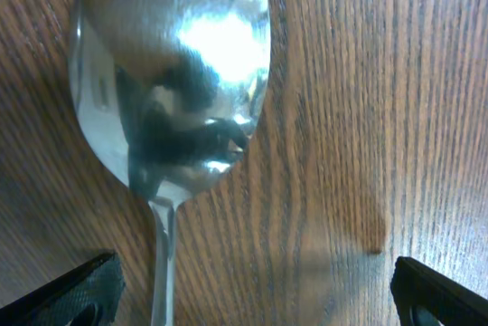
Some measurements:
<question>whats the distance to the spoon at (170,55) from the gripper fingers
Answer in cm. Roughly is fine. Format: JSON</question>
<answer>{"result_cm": 7}</answer>
